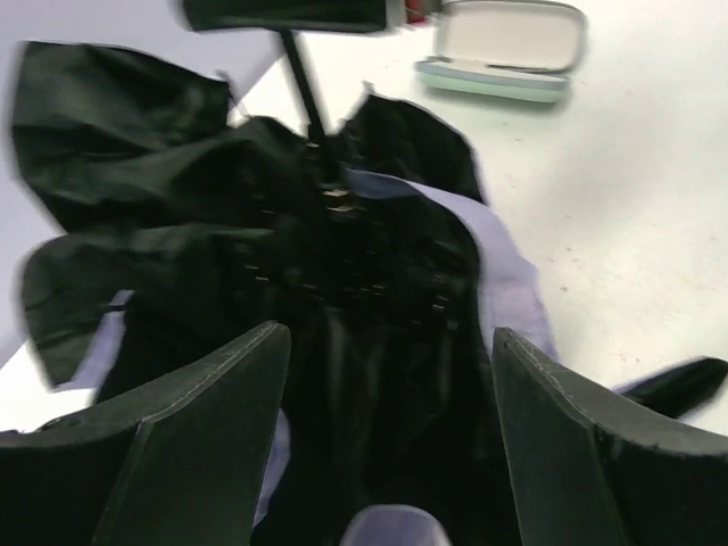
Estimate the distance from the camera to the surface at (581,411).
about 7.8 centimeters
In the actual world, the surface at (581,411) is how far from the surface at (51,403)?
about 60.6 centimeters
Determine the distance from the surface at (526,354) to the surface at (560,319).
about 35.8 centimeters
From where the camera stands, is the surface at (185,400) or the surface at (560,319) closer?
the surface at (185,400)
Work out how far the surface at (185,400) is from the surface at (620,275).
about 44.6 centimeters
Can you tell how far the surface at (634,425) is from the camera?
about 7.0 centimeters
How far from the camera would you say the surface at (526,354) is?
about 11.1 centimeters
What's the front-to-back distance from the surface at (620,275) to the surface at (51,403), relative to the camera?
about 10.5 centimeters
